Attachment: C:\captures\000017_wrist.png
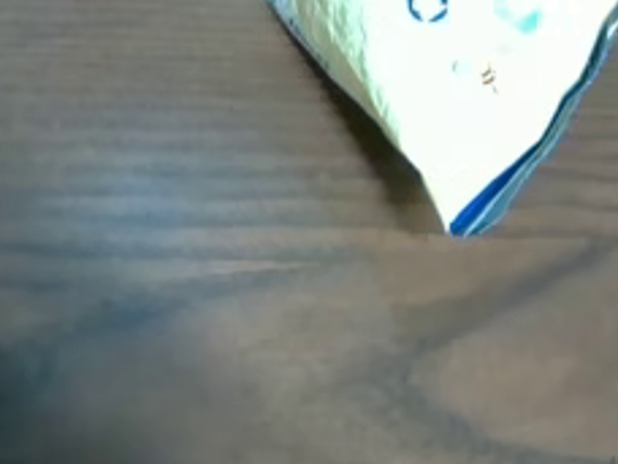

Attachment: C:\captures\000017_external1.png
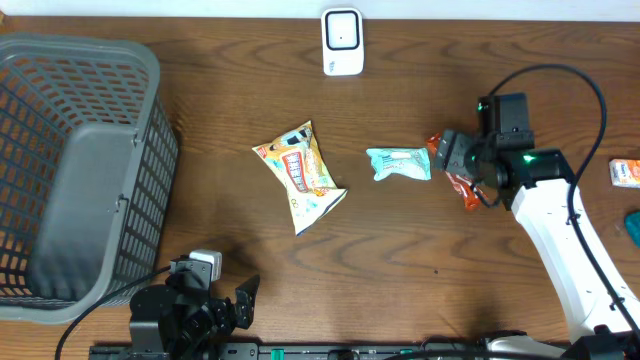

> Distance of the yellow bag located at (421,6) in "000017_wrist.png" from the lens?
about 232 millimeters
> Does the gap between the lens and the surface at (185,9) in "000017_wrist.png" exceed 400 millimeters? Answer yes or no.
no
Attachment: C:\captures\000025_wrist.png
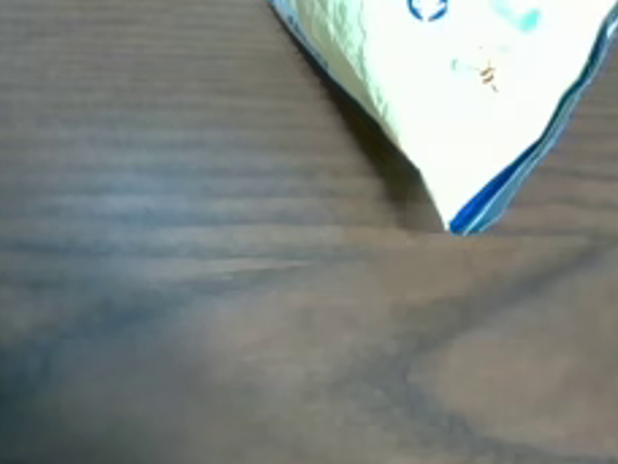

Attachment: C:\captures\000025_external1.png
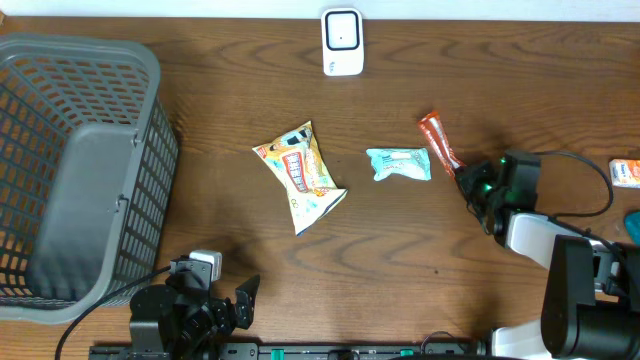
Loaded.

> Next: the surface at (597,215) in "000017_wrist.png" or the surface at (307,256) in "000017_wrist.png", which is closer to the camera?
the surface at (307,256) in "000017_wrist.png"
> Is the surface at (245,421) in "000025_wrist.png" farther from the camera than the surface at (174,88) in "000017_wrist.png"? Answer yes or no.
no
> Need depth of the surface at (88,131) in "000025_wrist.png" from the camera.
about 237 millimeters
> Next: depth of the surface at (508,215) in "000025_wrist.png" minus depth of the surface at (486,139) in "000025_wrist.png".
about 42 millimeters
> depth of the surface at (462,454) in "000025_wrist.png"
about 231 millimeters
